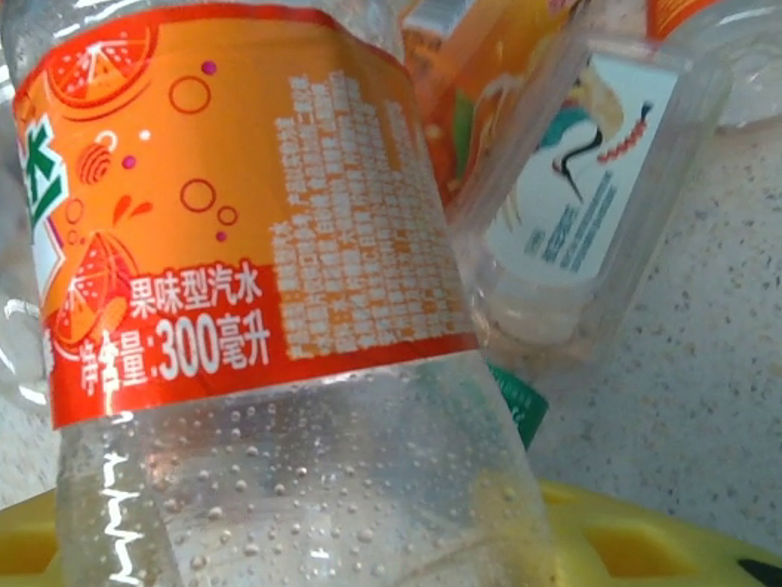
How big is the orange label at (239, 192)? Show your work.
True span: about 5.0 cm
Edge pixels: (32, 232), (427, 157)
Span in the image = sqrt((427 - 32)^2 + (232 - 157)^2) = 402 px
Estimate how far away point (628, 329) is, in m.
0.200
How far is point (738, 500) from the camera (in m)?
0.173
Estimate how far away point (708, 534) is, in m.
0.067
